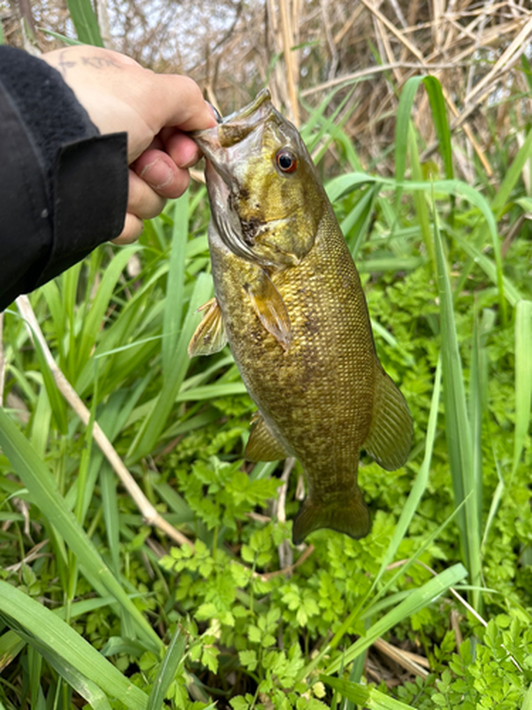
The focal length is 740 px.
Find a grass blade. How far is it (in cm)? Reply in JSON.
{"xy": [457, 425], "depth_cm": 53.7}
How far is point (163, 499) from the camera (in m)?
0.627
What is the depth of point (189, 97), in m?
0.431
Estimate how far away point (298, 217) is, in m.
0.454
